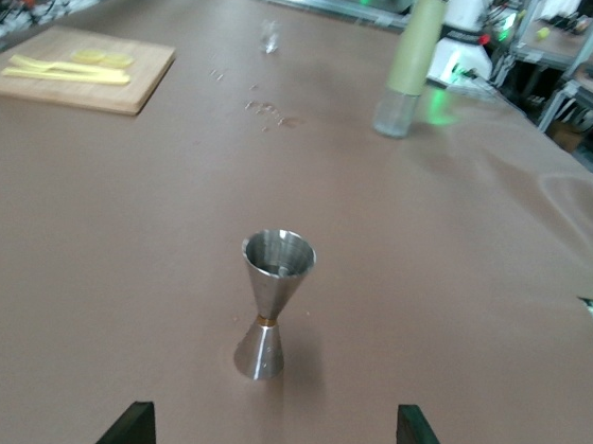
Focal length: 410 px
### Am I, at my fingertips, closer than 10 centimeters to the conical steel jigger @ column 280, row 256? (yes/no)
No

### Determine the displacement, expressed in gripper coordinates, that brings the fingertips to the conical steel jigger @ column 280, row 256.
Left by 0.7 centimeters, then up by 5.0 centimeters, then forward by 13.6 centimeters

